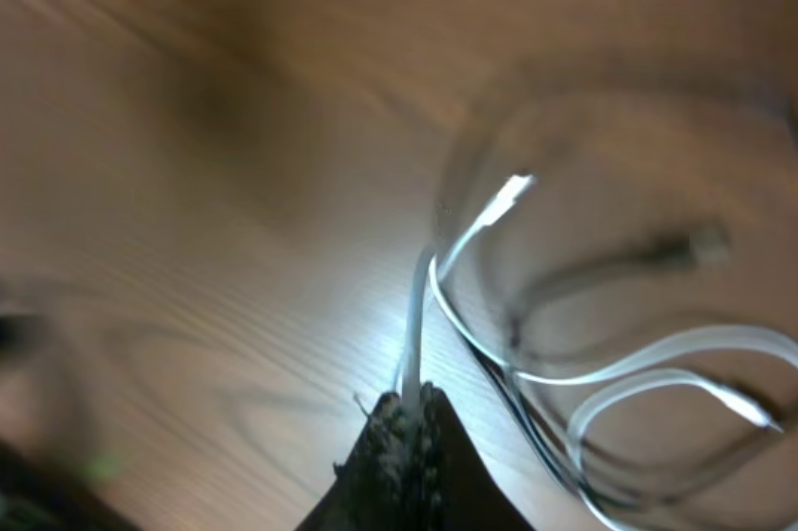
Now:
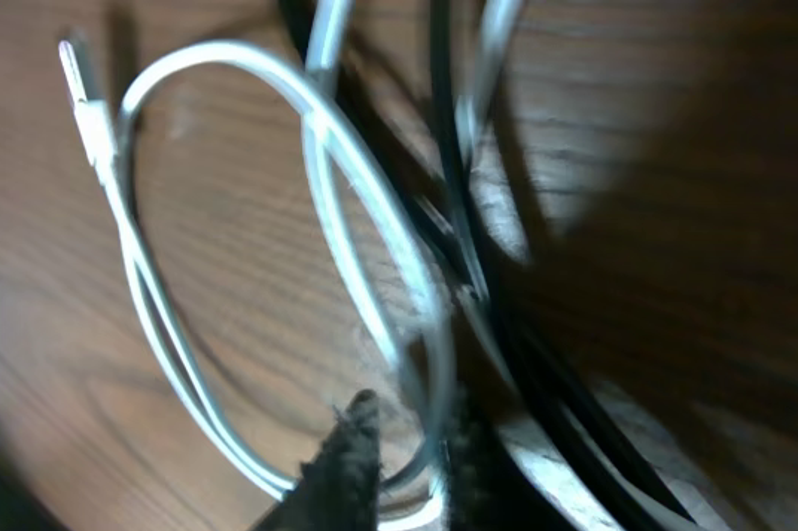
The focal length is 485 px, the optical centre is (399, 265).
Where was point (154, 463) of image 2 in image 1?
[274, 450]
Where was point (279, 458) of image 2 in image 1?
hidden
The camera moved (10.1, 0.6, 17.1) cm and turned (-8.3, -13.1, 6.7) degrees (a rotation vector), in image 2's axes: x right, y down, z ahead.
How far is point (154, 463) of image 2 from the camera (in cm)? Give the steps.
Match in image 1: (274, 450)
Lens distortion: small
Corrected for the turn = (274, 450) rotated by (8.3, 13.1, -6.7) degrees = (407, 375)
Shift in x = 407 - 154 = 253 px
Pixels from centre = 407 - 399 = 8 px
Depth = (focal length * move right - pixels from centre * move ahead) / shift = (485 * 10.1 - 8 * 17.1) / 253 = (4898.5 - 136.8) / 253 = 4761.7 / 253 = 18.8 cm
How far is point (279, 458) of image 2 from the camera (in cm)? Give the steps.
Match in image 1: hidden, so can't triangulate
Depth by eye ~ 13.7 cm
